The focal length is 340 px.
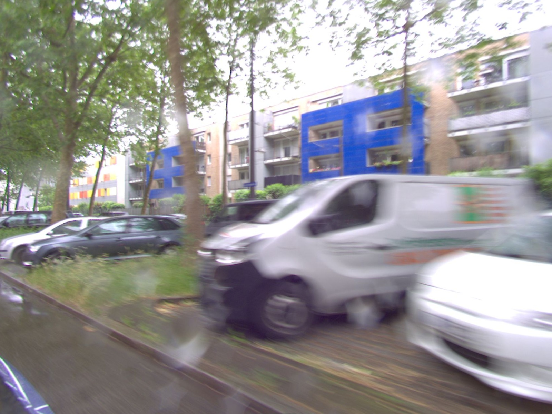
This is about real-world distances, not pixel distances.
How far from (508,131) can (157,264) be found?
72.8ft

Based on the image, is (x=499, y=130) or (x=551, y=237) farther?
(x=499, y=130)

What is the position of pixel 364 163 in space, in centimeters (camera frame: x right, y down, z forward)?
(725, -349, 2787)

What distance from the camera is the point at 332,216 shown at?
570cm

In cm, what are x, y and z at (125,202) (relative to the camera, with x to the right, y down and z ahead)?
(-2785, -83, 6450)

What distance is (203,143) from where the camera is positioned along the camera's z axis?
151 feet

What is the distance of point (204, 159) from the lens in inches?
1781

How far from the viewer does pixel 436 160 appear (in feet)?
83.7

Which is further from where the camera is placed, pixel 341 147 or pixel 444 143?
pixel 341 147

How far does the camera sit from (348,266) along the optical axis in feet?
12.9

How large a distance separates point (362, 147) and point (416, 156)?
4558 millimetres

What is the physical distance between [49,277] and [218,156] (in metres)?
36.7

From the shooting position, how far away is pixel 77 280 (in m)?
7.97

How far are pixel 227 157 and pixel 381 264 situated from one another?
15.9 metres

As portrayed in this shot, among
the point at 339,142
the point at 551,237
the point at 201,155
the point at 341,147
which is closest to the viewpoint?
the point at 551,237

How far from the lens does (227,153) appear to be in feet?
62.7

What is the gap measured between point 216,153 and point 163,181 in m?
10.5

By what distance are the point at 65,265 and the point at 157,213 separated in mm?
47044

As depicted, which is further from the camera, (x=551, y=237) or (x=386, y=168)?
(x=386, y=168)

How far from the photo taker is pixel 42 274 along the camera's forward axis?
8.36 m

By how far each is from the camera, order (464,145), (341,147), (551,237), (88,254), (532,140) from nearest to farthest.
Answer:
(551,237) → (88,254) → (532,140) → (464,145) → (341,147)

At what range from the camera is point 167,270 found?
7.71 m

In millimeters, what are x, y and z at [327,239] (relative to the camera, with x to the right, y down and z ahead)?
(562, 337, 3704)
